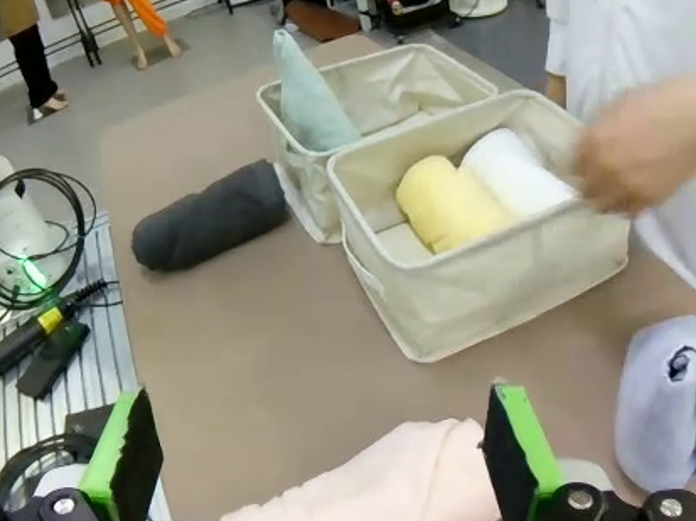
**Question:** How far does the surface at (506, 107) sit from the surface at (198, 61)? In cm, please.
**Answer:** 309.5cm.

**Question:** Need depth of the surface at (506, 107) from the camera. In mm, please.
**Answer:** 724mm.

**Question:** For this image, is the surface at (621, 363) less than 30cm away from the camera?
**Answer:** No.

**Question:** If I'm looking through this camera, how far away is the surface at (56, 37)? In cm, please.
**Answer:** 369.8cm.

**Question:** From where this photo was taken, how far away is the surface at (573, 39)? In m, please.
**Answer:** 0.702m.

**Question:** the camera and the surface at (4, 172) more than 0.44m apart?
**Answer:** Yes.

